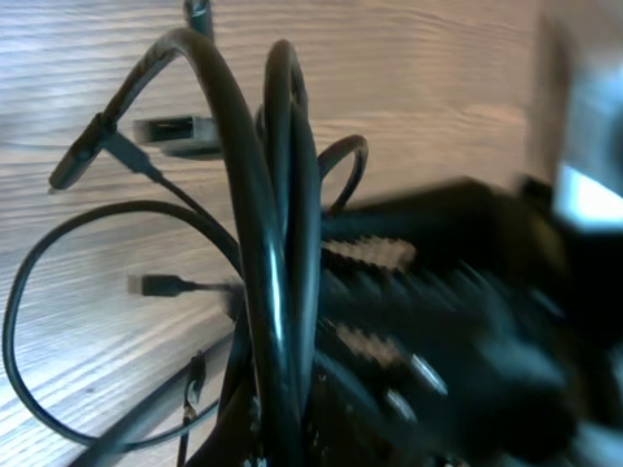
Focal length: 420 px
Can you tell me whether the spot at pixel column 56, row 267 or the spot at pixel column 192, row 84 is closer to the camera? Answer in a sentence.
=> The spot at pixel column 56, row 267 is closer.
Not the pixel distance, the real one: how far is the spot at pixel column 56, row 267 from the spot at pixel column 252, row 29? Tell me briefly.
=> Roughly 26.1 centimeters in a straight line.
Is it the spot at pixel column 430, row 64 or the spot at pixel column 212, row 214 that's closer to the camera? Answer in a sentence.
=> The spot at pixel column 212, row 214 is nearer the lens.
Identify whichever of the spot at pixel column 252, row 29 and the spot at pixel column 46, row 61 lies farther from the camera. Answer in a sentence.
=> The spot at pixel column 252, row 29 is further.
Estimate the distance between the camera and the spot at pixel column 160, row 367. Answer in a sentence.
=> The spot at pixel column 160, row 367 sits about 37.5 centimeters away.
